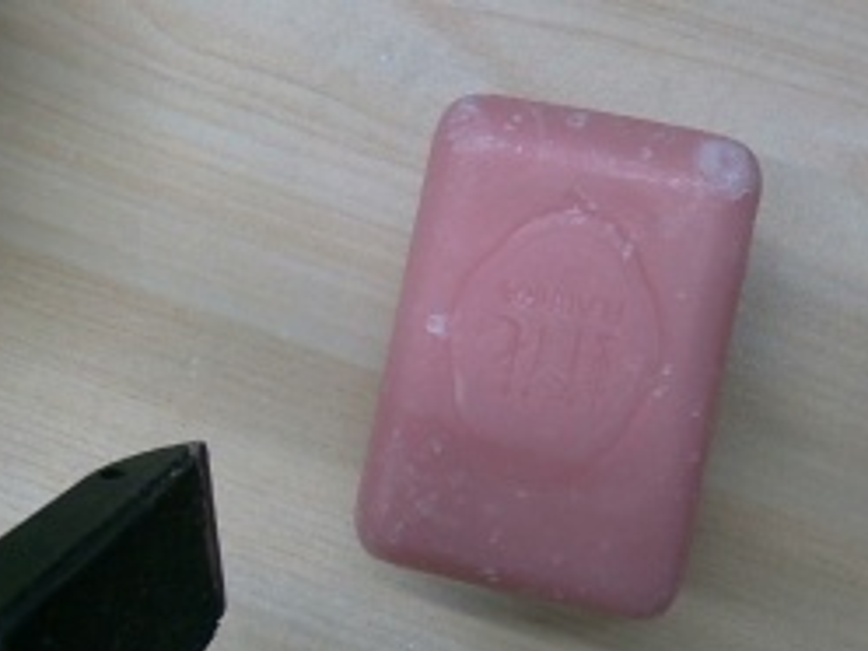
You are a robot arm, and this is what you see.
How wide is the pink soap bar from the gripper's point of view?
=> Approximately 5.0 centimetres.
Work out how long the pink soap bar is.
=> It comes to about 7.3 centimetres.
